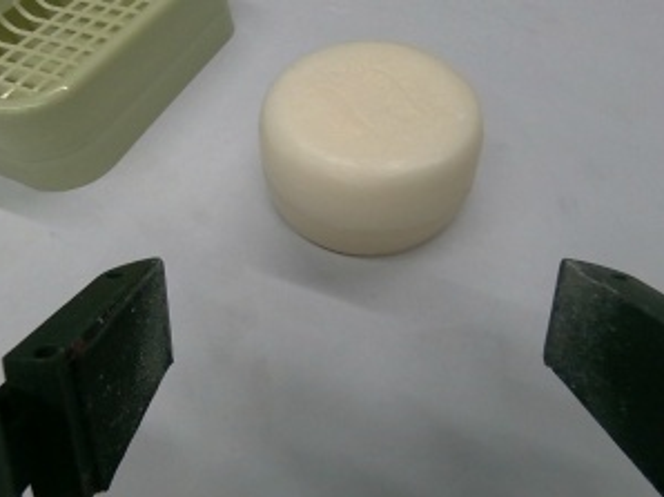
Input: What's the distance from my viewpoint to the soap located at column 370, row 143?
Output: Approximately 0.126m.
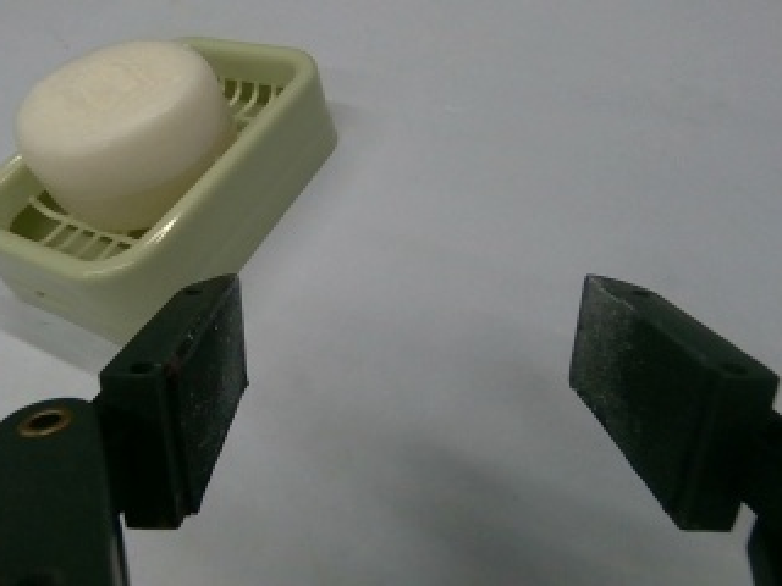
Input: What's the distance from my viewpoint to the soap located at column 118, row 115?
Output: Approximately 0.153m.
